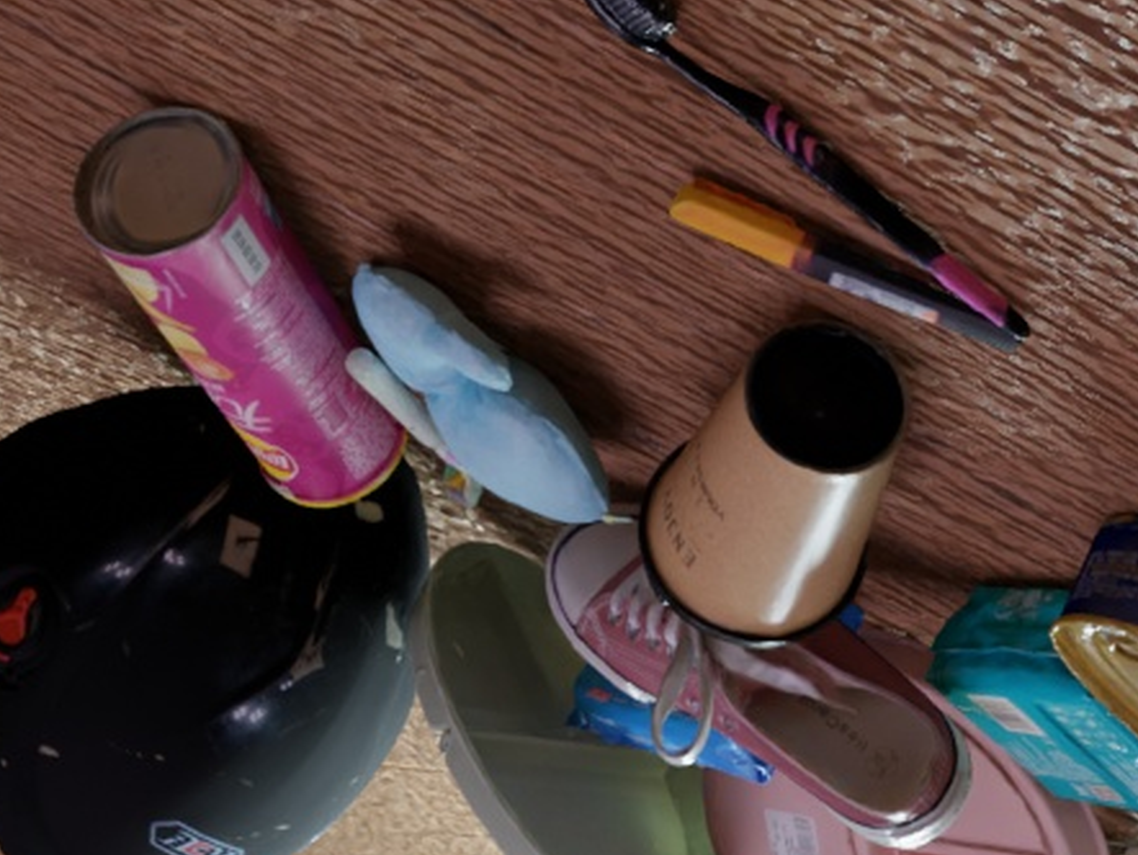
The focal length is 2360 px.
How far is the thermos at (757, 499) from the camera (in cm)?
88.2
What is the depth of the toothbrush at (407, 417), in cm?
105.8
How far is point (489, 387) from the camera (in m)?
0.961
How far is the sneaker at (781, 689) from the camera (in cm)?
100.9
